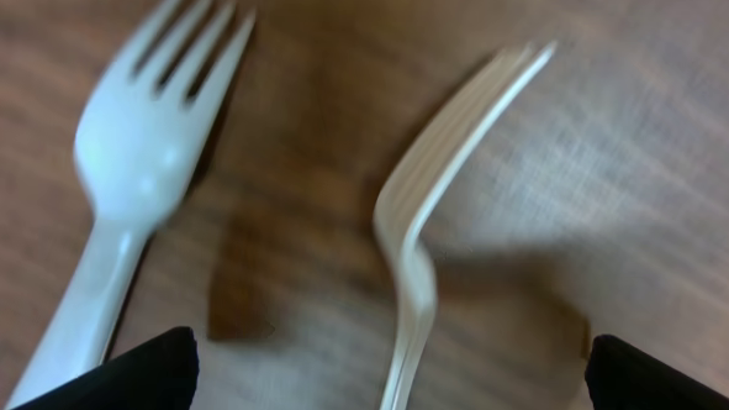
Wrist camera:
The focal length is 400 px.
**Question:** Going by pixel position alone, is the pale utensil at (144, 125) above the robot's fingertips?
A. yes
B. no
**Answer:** A

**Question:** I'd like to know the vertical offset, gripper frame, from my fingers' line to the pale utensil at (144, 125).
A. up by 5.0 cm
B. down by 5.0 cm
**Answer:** A

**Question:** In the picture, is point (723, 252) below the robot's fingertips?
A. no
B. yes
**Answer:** A

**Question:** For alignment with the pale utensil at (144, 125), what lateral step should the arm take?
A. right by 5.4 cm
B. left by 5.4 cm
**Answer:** B

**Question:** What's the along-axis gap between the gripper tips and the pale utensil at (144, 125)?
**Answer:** 1.5 cm

